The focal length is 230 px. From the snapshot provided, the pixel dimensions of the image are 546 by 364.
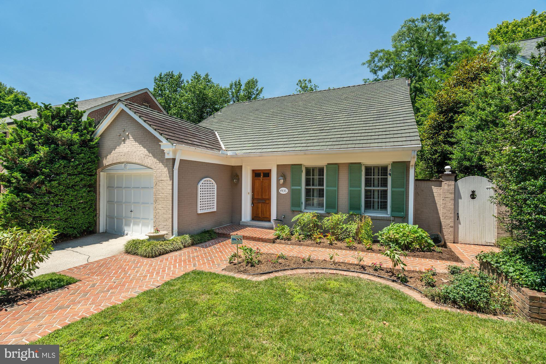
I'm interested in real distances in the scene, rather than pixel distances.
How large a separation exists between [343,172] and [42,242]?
877 centimetres

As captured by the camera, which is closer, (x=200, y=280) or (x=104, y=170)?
(x=200, y=280)

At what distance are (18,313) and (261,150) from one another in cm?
804

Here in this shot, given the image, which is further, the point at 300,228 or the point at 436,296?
the point at 300,228

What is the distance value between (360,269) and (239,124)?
10059 millimetres

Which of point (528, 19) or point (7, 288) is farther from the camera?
point (528, 19)

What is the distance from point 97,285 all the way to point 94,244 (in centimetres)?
393

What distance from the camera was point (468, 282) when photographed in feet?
13.5

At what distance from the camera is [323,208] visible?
9.37m

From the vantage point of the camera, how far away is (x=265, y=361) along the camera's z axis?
8.87 feet

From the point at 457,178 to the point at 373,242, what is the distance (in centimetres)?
832

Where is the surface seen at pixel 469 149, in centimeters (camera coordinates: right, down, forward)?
(939, -156, 1083)

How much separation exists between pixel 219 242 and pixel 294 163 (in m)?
4.36

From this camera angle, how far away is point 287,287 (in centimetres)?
472

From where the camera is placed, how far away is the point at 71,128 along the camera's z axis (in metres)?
8.72

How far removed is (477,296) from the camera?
151 inches

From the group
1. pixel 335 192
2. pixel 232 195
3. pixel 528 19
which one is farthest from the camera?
pixel 528 19

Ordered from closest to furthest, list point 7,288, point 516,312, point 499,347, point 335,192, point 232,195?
1. point 499,347
2. point 516,312
3. point 7,288
4. point 335,192
5. point 232,195

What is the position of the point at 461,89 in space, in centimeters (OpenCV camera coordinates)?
(1051, -513, 1263)

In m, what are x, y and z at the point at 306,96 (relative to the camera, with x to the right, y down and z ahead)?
(2.00, -5.13, 13.65)

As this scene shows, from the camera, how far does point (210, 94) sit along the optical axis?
25922 millimetres

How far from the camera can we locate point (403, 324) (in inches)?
134

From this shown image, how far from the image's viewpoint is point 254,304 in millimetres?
4031
